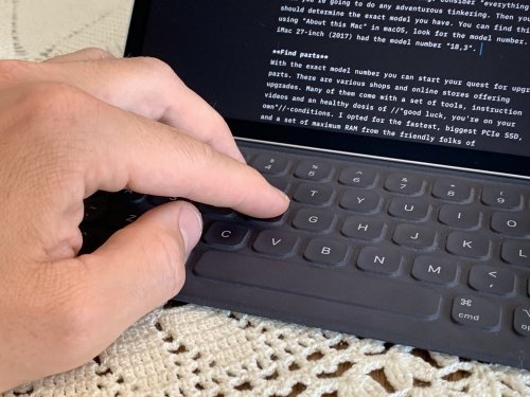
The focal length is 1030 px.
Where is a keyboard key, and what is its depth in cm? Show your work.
Position in the image: (320, 284)
Edge pixels: (197, 263), (439, 305)
Span in the image = sqrt((439 - 197)^2 + (305 - 263)^2) = 246 px
Real span: about 8.6 cm
Distance = focal length * real span / span in the image = 1030 * 8.6 / 246 = 36.0 cm
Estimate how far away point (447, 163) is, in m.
0.415
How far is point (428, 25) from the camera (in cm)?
41.7
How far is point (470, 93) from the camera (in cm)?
41.2
